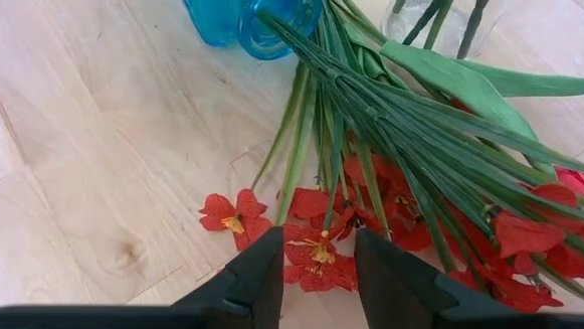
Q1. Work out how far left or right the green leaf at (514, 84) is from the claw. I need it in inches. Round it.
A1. 4 inches right

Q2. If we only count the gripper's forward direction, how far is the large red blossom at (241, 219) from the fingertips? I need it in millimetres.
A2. 52 millimetres

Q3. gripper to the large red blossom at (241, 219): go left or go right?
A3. left

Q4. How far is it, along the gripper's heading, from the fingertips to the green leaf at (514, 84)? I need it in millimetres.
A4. 68 millimetres

